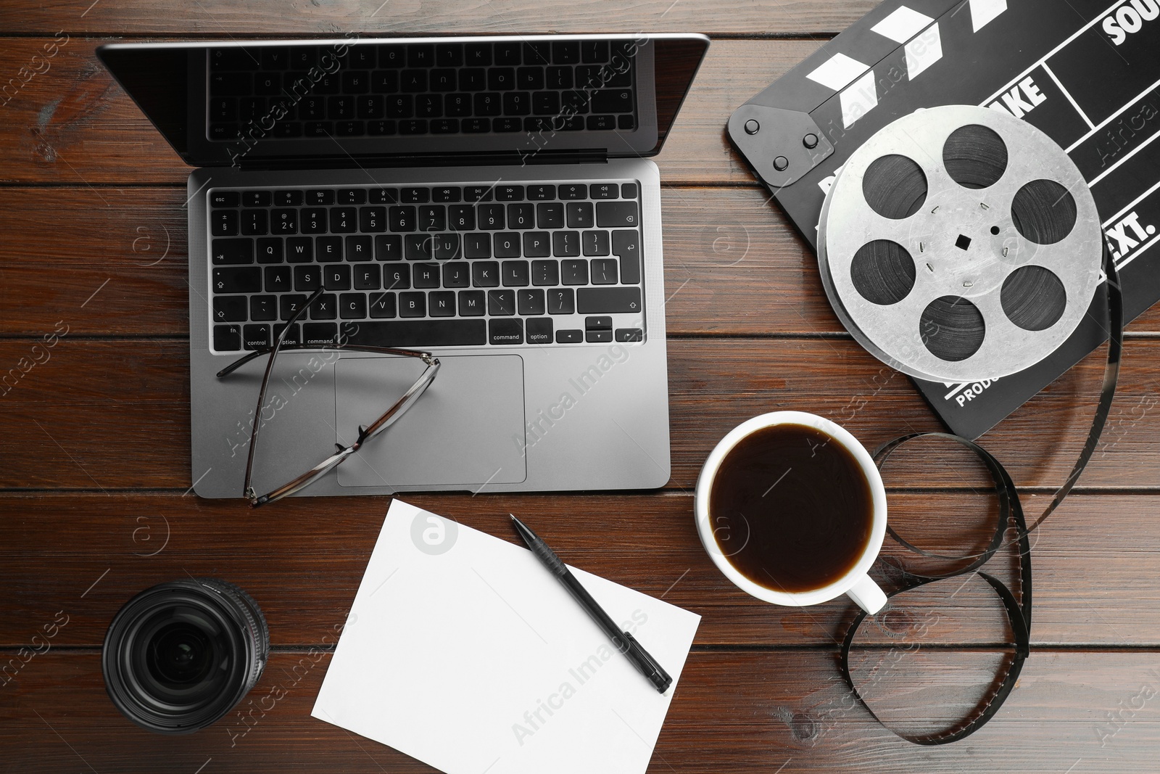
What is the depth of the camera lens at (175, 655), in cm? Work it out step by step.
Edge pixels: (102, 655), (268, 655)
Real span across the view: about 13.3 cm
Span in pixels = 268 - 102 = 166 px
Focal length: about 730 px
Depth = focal length * real span / span in pixels = 730 * 13.3 / 166 = 58.5 cm
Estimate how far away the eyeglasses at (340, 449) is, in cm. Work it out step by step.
Edge pixels: (250, 504), (427, 351)
Real span across the view: about 21.0 cm
Span in pixels = sqrt((427 - 250)^2 + (504 - 351)^2) = 234 px
Depth = focal length * real span / span in pixels = 730 * 21.0 / 234 = 65.5 cm
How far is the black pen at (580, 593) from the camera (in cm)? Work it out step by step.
Edge pixels: (512, 521), (668, 688)
Real span across the view: about 21.2 cm
Span in pixels = sqrt((668 - 512)^2 + (688 - 521)^2) = 229 px
Depth = focal length * real span / span in pixels = 730 * 21.2 / 229 = 67.6 cm
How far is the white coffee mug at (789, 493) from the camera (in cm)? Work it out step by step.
Edge pixels: (790, 411), (790, 605)
Real span across the view: about 16.4 cm
Span in pixels = 605 - 411 = 194 px
Depth = focal length * real span / span in pixels = 730 * 16.4 / 194 = 61.7 cm
